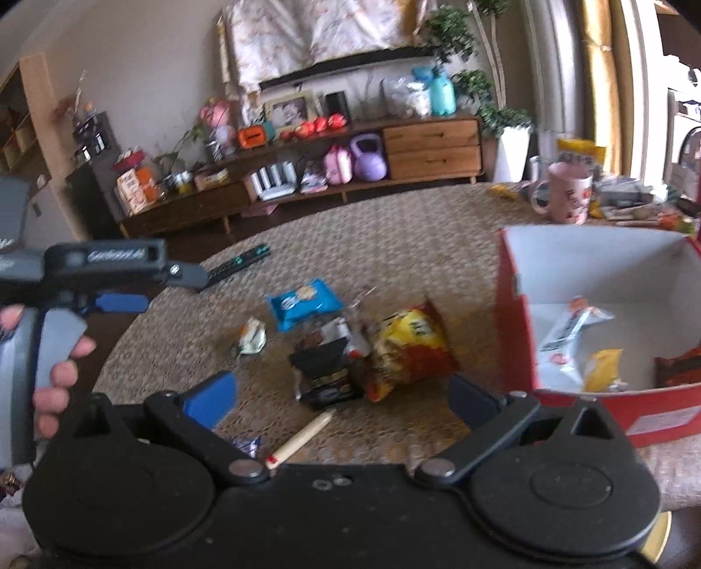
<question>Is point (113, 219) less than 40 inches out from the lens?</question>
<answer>No</answer>
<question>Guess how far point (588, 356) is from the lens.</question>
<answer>About 11.0 inches</answer>
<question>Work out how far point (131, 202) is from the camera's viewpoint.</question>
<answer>About 79.0 inches</answer>
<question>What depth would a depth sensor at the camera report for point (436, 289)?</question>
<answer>About 17.0 inches</answer>
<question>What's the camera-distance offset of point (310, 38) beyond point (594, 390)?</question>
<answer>About 46.1 inches</answer>
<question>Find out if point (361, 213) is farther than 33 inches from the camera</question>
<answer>No</answer>
